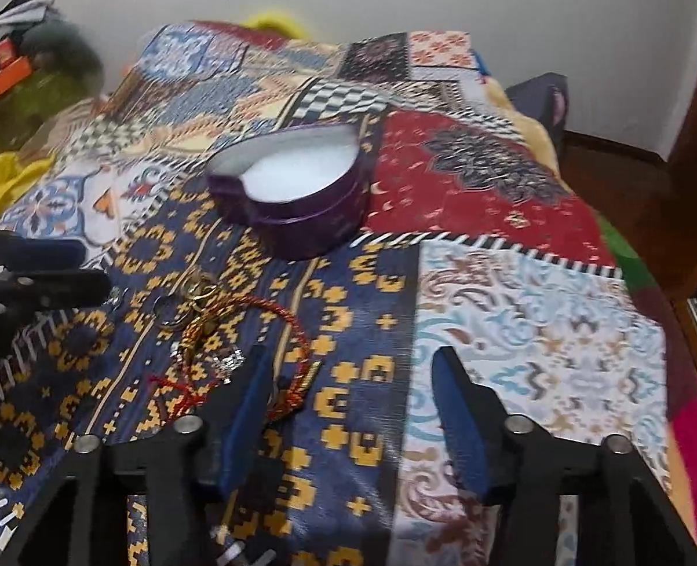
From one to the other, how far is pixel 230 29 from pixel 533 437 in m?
0.869

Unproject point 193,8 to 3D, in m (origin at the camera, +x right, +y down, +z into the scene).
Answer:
(-0.648, -1.126, 1.051)

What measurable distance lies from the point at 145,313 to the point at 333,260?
0.333ft

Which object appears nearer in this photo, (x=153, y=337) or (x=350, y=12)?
(x=153, y=337)

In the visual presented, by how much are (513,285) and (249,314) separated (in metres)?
0.118

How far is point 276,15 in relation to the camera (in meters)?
1.105

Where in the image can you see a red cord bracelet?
(295,341)

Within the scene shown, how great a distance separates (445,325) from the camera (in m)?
0.136

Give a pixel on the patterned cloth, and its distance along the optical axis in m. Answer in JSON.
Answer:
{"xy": [504, 324], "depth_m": 0.133}

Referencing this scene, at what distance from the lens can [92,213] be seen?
226 millimetres

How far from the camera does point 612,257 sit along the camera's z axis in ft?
0.572

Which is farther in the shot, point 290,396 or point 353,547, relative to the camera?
point 290,396

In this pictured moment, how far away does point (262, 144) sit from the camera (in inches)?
8.55

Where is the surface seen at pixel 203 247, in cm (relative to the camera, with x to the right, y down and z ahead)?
(-8.5, -2.0, 19.6)

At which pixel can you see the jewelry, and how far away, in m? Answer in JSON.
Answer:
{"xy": [221, 341], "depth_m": 0.151}

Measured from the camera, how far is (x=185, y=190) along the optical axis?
9.49 inches

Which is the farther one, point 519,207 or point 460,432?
point 519,207

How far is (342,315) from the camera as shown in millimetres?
148

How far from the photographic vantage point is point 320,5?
107.2cm

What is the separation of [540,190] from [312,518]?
227mm
